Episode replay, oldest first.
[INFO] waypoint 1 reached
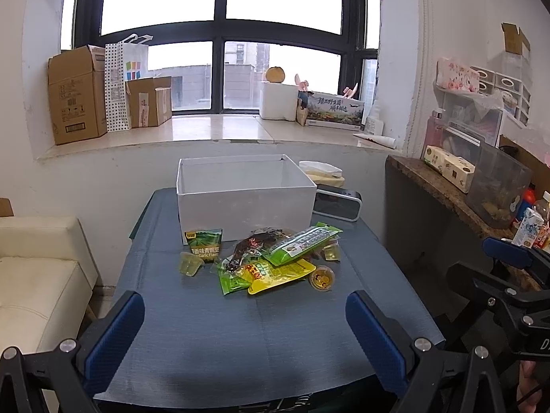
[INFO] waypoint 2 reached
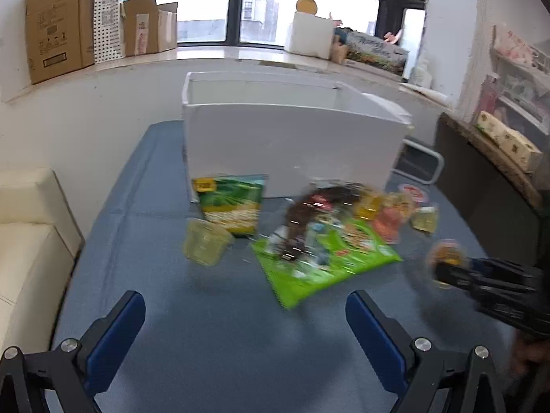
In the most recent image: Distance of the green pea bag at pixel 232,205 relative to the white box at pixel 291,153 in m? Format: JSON {"estimate_m": 0.092}
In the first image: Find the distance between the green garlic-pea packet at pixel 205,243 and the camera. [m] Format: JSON {"estimate_m": 0.450}
